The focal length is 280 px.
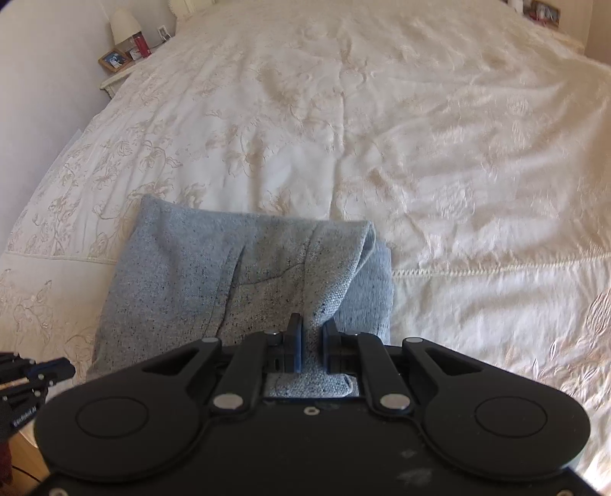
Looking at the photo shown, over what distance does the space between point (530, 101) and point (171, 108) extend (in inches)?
29.35

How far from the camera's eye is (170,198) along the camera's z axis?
0.366m

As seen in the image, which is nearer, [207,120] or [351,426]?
[351,426]

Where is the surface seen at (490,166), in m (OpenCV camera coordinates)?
(0.229, -0.106, 0.302)

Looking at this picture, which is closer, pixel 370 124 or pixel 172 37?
pixel 370 124

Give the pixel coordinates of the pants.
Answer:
(244, 282)

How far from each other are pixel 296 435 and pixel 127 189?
1.621 ft

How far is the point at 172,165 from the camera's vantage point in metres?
0.405

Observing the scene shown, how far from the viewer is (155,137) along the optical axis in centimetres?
47.3

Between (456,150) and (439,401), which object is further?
(456,150)

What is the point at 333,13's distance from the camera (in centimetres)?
75.5

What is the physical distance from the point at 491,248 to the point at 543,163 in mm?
190

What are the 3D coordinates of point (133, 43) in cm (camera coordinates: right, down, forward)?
(-118.5, -135.8, 121.3)

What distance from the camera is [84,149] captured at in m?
0.557

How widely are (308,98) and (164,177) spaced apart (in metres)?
0.270

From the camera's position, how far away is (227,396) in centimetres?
5.6

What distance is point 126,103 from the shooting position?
66.0 centimetres

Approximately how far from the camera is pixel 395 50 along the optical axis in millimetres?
506
